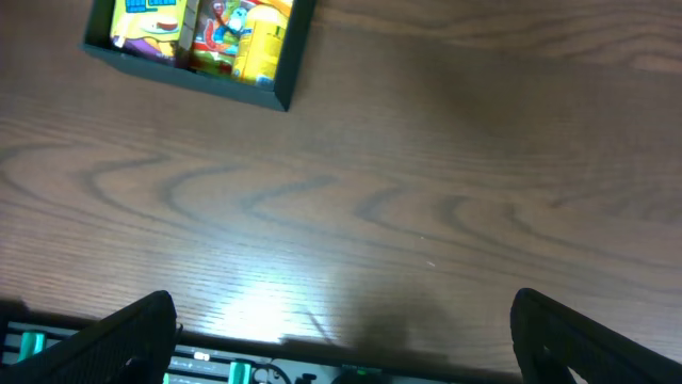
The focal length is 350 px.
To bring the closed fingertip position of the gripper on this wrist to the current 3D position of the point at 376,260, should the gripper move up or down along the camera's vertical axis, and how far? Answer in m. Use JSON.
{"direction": "down", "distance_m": 0.048}

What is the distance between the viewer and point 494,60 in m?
0.413

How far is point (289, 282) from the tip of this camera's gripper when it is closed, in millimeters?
325

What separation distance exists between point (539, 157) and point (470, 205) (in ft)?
0.334

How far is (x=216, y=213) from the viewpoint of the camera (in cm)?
40.8

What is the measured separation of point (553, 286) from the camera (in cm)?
40.8

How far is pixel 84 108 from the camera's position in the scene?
411 millimetres

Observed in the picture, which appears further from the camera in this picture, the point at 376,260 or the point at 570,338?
the point at 376,260

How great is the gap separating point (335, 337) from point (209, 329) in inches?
5.84

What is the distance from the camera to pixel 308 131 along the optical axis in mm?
411

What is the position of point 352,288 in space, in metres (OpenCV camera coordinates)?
(0.017, 0.115, 0.407)

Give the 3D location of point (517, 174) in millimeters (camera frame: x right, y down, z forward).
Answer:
(214, -19, 411)

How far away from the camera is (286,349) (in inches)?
15.93

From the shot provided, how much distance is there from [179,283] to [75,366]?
0.381 meters

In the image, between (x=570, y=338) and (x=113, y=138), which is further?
(x=113, y=138)

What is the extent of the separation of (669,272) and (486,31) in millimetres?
361

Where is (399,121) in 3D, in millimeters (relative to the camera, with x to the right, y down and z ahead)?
(73, -83, 412)

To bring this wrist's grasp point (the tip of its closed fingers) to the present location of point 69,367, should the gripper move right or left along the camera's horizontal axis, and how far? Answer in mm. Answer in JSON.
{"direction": "left", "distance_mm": 47}

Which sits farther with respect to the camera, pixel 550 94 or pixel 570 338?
pixel 550 94

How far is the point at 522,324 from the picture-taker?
0.090 m

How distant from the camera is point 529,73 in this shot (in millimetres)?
413

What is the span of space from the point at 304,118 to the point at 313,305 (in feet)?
0.723

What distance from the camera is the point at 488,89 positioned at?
0.413 m

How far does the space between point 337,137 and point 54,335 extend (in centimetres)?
39.3

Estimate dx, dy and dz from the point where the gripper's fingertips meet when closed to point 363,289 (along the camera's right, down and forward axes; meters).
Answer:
(0.031, 0.082, 0.312)
